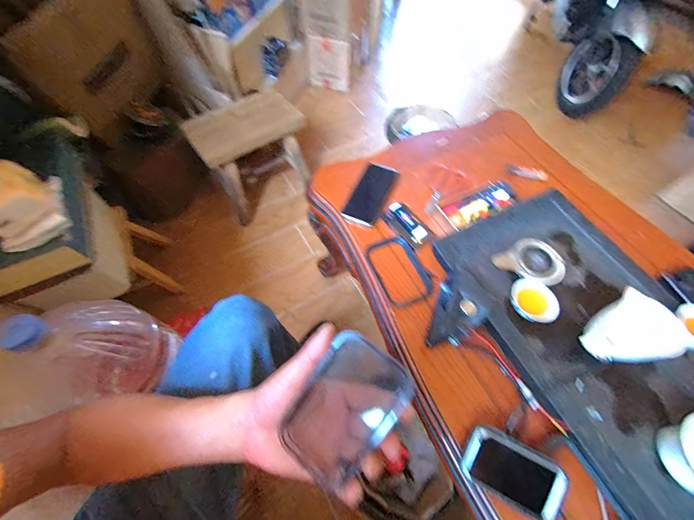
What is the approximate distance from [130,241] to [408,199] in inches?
33.66

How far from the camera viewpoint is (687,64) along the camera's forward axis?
5.254 ft

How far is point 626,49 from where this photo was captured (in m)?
1.209

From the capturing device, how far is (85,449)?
31.9 cm

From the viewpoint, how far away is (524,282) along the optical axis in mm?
473

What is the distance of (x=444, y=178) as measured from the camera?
663mm

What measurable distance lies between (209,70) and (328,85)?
767mm

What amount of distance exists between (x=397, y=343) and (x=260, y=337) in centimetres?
22.9

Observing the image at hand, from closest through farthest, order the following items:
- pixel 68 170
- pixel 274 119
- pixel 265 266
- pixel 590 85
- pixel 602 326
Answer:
pixel 602 326, pixel 68 170, pixel 274 119, pixel 265 266, pixel 590 85

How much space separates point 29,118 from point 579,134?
1978 mm

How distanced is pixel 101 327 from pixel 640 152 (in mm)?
1997

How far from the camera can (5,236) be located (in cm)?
51.9

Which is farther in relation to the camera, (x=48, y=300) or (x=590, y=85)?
(x=590, y=85)

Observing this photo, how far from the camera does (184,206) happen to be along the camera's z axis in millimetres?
1157

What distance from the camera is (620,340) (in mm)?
401

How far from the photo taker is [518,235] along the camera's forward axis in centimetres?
54.3

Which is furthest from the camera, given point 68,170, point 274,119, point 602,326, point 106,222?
point 274,119

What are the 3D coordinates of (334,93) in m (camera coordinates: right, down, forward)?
(-0.071, -0.917, 1.645)

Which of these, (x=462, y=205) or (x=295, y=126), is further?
(x=295, y=126)

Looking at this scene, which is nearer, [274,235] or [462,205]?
[462,205]

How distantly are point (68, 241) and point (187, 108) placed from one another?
0.707 meters

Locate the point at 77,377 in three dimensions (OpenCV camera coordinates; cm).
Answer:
(-62.9, 27.5, 69.7)

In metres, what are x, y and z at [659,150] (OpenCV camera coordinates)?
(1.322, -0.463, 1.263)
